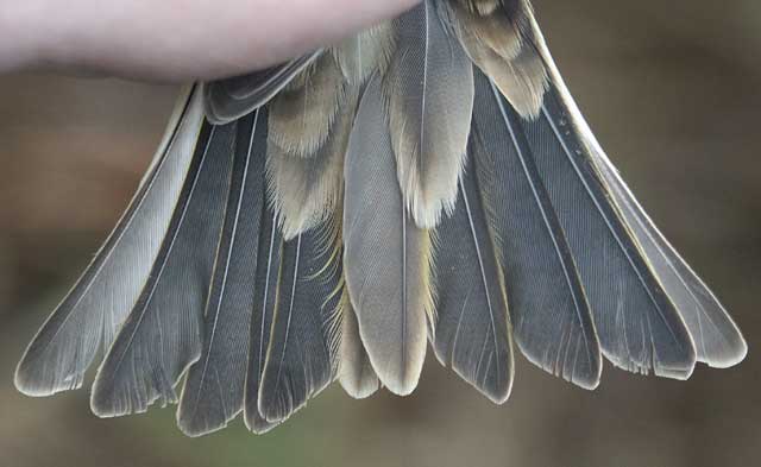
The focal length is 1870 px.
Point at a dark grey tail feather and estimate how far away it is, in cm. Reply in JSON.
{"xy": [230, 291], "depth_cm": 27.1}
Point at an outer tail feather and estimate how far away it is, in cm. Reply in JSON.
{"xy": [653, 243], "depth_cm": 26.8}
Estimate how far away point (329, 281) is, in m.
0.270
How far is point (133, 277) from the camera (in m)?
0.267
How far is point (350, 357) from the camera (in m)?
0.265
